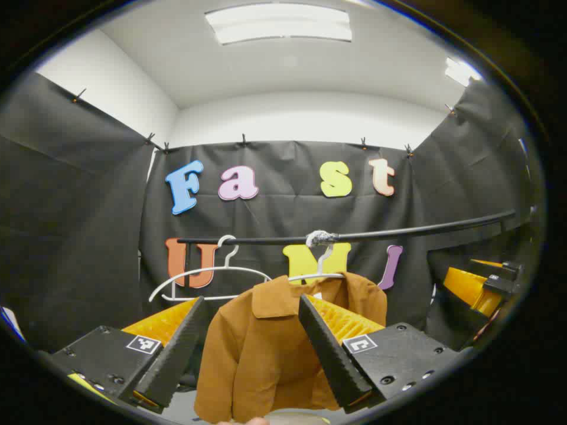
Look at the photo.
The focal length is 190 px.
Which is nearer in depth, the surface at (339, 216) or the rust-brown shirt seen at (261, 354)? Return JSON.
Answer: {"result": "rust-brown shirt seen at (261, 354)"}
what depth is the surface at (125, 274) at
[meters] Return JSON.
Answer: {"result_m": 0.644}
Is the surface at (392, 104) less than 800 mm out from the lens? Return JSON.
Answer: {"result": false}
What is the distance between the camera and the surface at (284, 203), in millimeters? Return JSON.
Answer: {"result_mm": 942}
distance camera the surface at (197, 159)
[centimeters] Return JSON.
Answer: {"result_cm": 102.9}
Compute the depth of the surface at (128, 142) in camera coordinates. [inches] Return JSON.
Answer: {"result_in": 31.3}
